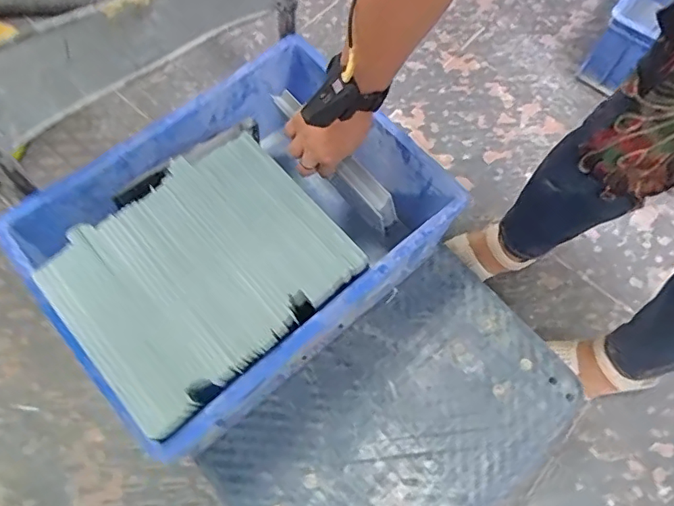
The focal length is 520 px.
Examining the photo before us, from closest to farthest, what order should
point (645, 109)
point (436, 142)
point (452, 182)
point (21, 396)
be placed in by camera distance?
point (645, 109)
point (452, 182)
point (21, 396)
point (436, 142)

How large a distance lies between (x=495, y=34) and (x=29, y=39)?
103.0cm

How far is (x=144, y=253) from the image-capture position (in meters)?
0.603

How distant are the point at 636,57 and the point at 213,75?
2.880ft

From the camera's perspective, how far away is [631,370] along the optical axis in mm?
778

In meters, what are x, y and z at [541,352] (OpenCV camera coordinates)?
(0.294, 0.142, 0.752)

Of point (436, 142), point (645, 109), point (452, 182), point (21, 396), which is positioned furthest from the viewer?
point (436, 142)

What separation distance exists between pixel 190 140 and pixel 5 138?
221mm

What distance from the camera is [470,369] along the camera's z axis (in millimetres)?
738

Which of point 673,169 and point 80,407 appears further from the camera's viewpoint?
point 80,407

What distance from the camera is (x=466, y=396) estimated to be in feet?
2.375

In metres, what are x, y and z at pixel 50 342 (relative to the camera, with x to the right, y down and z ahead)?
(-0.484, 0.152, 0.868)

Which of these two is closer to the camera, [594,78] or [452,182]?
[452,182]

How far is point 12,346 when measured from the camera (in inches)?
34.43

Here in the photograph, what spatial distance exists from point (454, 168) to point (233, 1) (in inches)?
22.44

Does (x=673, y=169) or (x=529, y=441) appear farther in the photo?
(x=529, y=441)

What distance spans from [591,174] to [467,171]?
45.3cm

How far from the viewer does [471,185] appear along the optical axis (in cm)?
104.4

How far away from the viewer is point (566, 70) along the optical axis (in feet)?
3.898

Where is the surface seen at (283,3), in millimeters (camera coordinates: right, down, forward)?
(-71, -330, 685)

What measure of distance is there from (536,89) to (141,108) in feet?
2.812

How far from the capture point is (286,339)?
0.573 m

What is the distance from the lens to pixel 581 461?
32.96 inches
